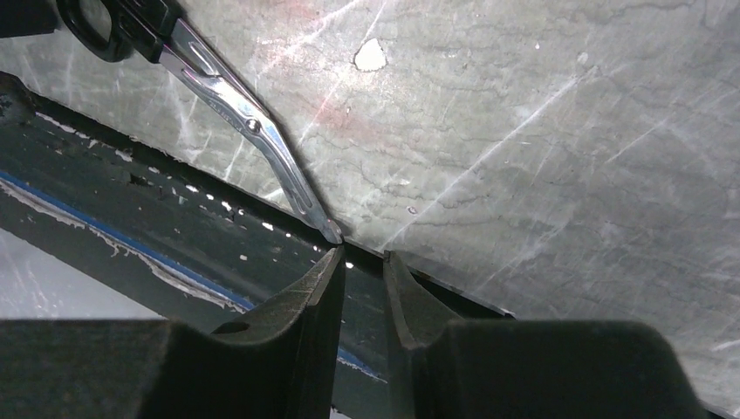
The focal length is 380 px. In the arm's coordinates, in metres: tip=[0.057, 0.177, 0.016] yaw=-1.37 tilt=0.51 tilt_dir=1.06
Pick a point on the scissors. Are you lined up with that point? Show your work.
Scissors: pixel (150, 28)
Spot straight below the gripper: (370, 244)
Gap right in the image: about -0.081 m
Gap up in the image: about 0.079 m
Image right, in the arm's axes = (cos(yaw), sin(yaw)) = (cos(-1.37), sin(-1.37)) = (0.199, -0.980)
Image up, in the arm's axes = (-sin(yaw), cos(yaw)) = (0.980, 0.199)
Move = gap right * image right + gap up * image up = -0.081 * (0.199, -0.980) + 0.079 * (0.980, 0.199) = (0.061, 0.095) m
Goal = tip + move = (0.057, 0.177) + (0.061, 0.095) = (0.118, 0.272) m
Distance to move = sqrt(0.061^2 + 0.095^2) = 0.113 m
Lined up (within 0.02 m)? 0.113 >= 0.02, so no
